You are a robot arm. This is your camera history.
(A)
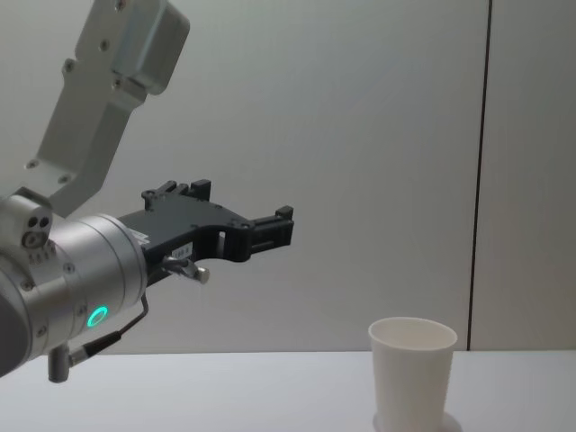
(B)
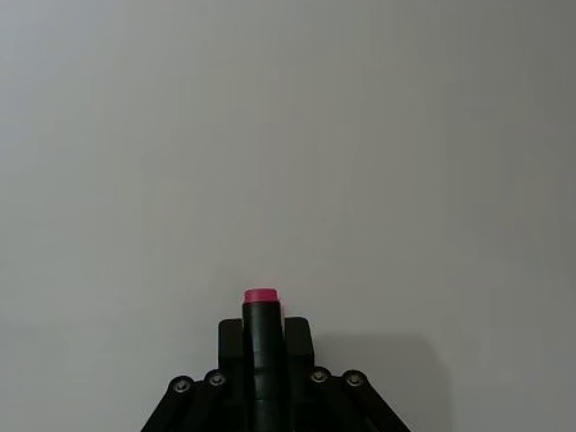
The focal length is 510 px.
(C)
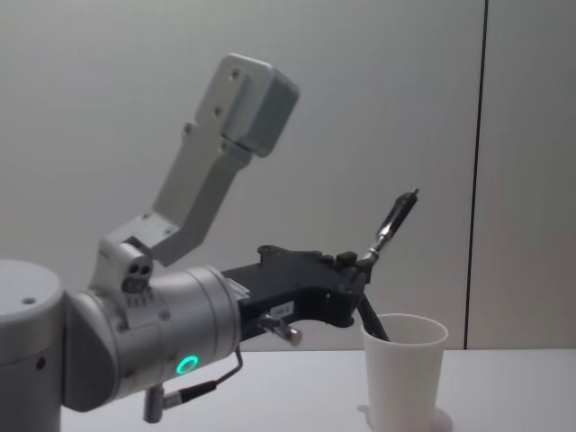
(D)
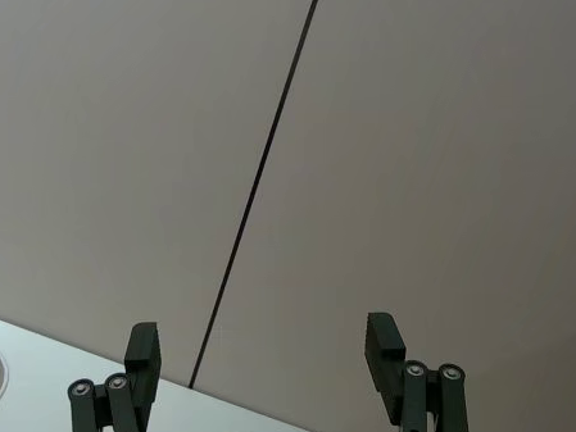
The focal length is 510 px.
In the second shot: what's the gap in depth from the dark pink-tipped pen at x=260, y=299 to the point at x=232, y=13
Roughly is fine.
4 in.
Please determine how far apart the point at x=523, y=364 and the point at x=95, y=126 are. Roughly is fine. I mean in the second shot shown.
Around 8 in.
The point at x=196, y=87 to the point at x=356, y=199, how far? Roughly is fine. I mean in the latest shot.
~7 in
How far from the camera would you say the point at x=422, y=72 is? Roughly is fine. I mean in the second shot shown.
The camera is 10 in from the point at x=422, y=72.
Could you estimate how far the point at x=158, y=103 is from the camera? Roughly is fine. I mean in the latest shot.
The depth is 17 in.
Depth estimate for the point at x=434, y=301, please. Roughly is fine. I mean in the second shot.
8 in, roughly.
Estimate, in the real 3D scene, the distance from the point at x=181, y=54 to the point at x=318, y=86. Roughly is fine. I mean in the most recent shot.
About 5 in, straight-line.
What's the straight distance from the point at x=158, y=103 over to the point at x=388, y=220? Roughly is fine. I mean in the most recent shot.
Roughly 9 in.
